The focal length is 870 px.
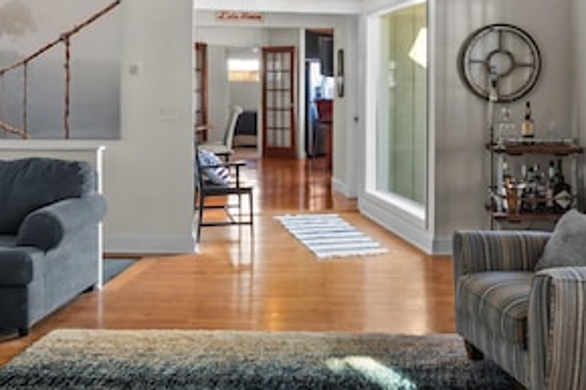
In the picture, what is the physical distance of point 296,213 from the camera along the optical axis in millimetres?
9101

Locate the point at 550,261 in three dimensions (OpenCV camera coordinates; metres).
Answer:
(1.07, 0.28, 3.53)

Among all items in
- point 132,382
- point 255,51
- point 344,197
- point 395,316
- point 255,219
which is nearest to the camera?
point 132,382

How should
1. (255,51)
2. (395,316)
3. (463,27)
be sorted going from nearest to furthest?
(395,316) < (463,27) < (255,51)

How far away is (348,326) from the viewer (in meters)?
4.45

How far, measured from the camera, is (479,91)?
6.46 meters

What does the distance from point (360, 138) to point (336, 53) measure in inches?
99.4

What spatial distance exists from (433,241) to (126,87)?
264 centimetres

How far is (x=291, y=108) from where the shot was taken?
615 inches

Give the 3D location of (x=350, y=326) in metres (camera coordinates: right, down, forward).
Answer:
(0.30, 0.67, 4.44)

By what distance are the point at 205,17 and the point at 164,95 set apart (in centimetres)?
570

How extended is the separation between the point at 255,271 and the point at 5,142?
1.96m

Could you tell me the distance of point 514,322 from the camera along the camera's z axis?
3108 millimetres

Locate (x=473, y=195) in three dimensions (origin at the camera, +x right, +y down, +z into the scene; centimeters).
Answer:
(138, 0, 653)

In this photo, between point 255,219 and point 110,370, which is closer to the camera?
point 110,370

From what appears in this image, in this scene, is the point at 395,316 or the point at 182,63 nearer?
the point at 395,316

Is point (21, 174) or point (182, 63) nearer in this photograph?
point (21, 174)

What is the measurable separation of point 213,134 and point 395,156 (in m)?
8.78

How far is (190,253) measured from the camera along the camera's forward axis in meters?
6.77

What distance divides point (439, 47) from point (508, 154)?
3.17 feet

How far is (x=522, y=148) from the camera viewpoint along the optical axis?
600 centimetres

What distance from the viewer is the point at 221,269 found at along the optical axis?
6.11m

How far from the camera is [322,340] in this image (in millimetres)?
4136
